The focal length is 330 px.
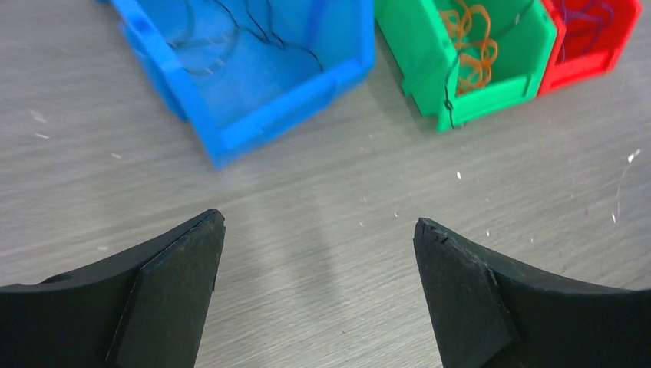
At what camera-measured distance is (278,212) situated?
0.911 feet

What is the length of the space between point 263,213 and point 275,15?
19.3 centimetres

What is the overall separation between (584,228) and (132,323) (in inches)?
16.21

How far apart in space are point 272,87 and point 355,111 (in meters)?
0.08

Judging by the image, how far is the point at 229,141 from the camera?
0.23 metres

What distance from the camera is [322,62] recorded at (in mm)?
310

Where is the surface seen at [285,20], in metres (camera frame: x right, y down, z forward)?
(-0.039, -0.159, 0.318)

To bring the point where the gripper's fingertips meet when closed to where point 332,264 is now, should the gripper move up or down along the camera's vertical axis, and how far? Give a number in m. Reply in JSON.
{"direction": "down", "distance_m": 0.048}

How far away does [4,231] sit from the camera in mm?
233

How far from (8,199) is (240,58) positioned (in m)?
0.21

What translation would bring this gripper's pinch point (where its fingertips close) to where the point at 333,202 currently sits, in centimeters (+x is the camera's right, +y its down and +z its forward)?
(1.0, -0.4, 14.1)

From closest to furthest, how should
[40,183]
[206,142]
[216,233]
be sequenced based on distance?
[216,233]
[206,142]
[40,183]

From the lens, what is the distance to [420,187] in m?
0.31

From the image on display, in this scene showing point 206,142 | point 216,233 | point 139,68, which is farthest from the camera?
point 139,68

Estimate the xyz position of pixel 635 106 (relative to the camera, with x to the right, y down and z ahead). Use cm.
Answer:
(38.2, -9.8, 40.5)

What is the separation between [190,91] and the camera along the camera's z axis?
188 millimetres

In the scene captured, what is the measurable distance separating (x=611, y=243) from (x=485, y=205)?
0.15 meters

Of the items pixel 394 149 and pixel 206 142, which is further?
pixel 394 149

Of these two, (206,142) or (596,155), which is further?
(596,155)

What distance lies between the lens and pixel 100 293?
0.07 meters

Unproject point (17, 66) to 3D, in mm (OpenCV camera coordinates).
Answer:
(-246, -95, 263)

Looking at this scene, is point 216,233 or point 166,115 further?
point 166,115

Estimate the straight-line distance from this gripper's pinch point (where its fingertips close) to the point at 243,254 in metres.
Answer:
0.14

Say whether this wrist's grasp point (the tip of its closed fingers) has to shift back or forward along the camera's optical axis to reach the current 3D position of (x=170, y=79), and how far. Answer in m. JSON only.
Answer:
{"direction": "forward", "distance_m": 0.029}

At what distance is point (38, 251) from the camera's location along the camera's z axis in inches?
9.21

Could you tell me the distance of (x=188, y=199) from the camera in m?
0.27

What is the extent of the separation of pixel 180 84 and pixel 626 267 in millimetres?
445
